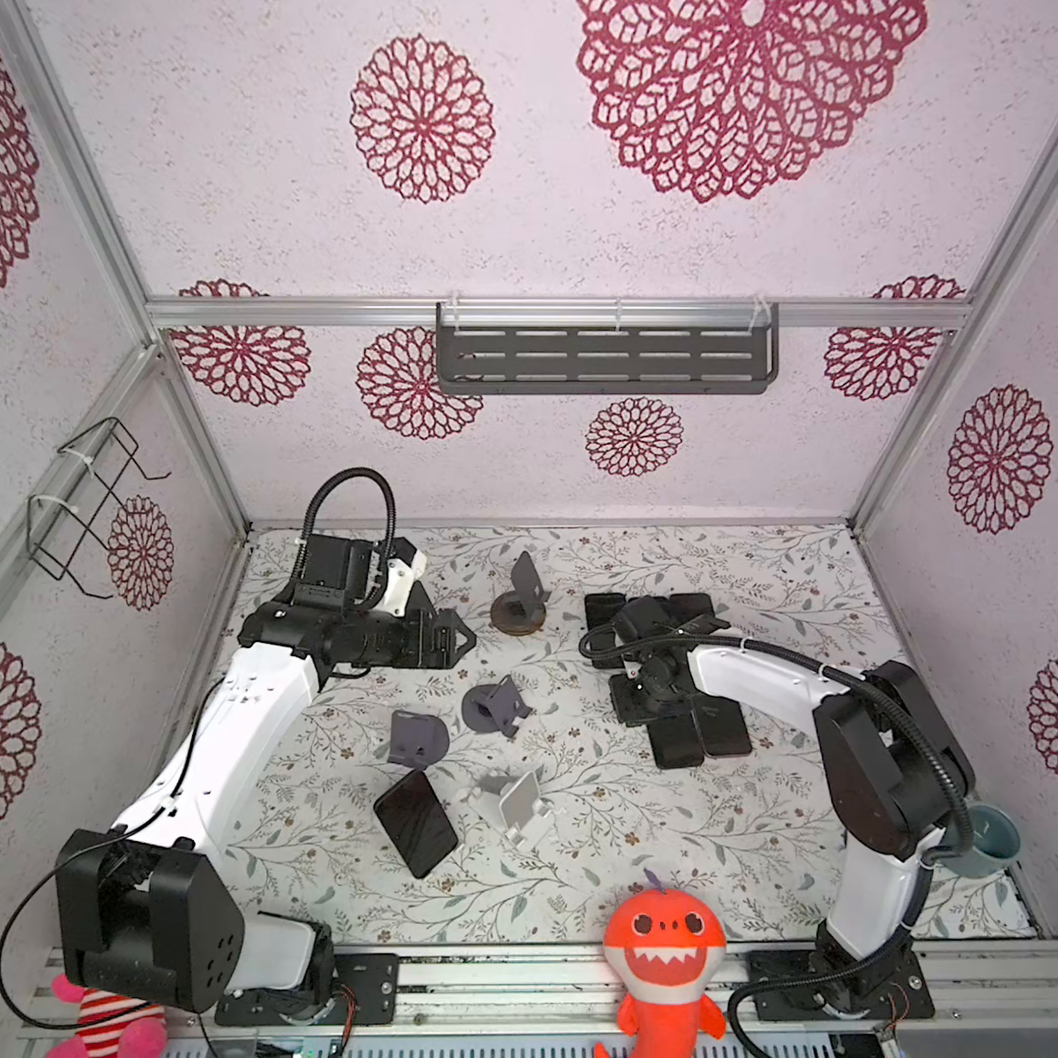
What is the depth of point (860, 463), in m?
1.187
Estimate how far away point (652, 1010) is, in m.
0.688
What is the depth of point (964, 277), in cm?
93.3
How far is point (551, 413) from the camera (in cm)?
111.3
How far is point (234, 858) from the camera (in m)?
0.851
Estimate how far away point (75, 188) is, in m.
0.801
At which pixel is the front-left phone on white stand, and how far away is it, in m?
(414, 821), 1.041 m
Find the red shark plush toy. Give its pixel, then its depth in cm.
(666, 945), 70.7 cm
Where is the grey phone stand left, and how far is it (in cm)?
(419, 741), 90.6 cm
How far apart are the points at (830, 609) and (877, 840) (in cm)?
66.9
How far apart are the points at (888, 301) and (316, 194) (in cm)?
80.9
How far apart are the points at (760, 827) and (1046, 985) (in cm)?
34.9
